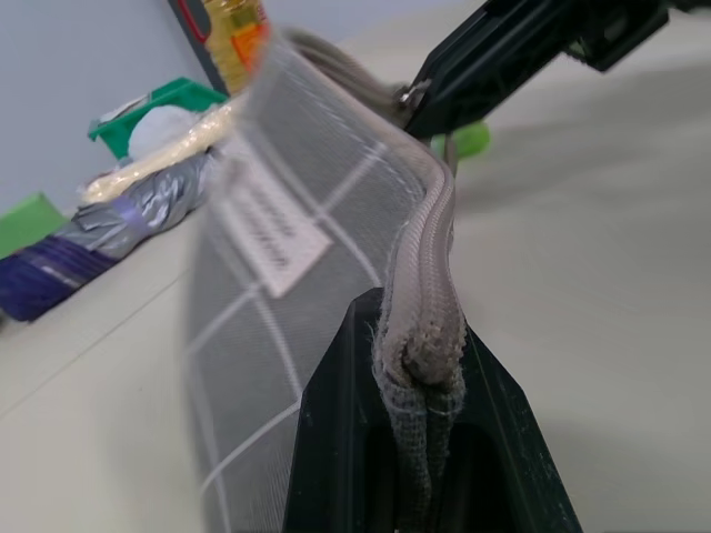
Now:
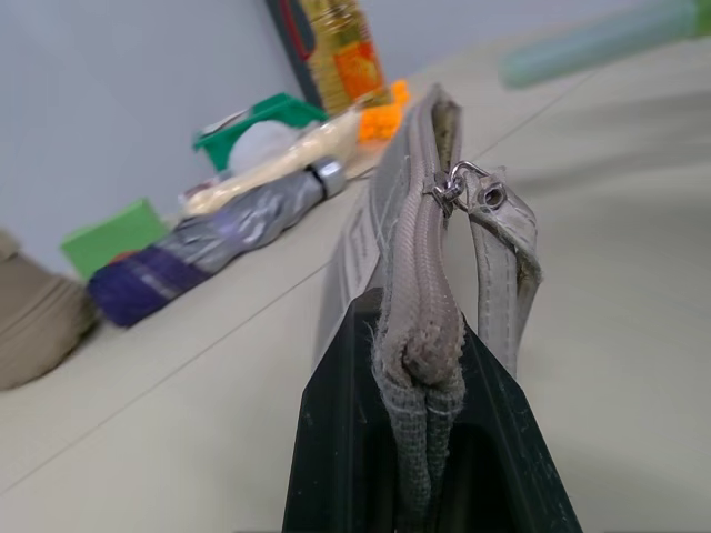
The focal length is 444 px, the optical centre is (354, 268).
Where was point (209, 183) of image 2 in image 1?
[109, 172]
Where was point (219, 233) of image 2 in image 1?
[121, 219]
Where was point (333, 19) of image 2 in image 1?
[227, 1]
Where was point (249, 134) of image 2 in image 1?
[147, 120]
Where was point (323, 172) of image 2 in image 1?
[224, 153]
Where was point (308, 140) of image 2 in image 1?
[207, 122]
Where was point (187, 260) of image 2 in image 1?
[89, 247]
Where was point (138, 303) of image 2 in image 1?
[39, 295]
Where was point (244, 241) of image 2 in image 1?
[149, 225]
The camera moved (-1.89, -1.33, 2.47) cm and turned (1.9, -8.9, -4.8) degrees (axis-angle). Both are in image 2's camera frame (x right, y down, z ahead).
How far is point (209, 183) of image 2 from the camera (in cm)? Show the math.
Same point in image 1: (109, 172)
Lens distortion: small
With the camera's turn undone = (109, 172) rotated by (-1.9, 8.9, 4.8) degrees = (201, 177)
Shift in x = 201 - 209 = -8 px, too small to triangulate
Estimated depth ~ 50.1 cm
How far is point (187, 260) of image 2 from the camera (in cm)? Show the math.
Same point in image 1: (89, 247)
Lens distortion: small
With the camera's turn undone = (89, 247) rotated by (-1.9, 8.9, 4.8) degrees = (177, 245)
Shift in y = 245 - 260 = -15 px
Pixels from centre = 245 - 268 = -23 px
Depth = (focal length * move down - pixels from centre * move ahead) / shift = (444 * (-1.33) - (-23) * 2.47) / (-15) = (-590.52 - (-56.81)) / (-15) = -533.71 / (-15) = 35.6 cm
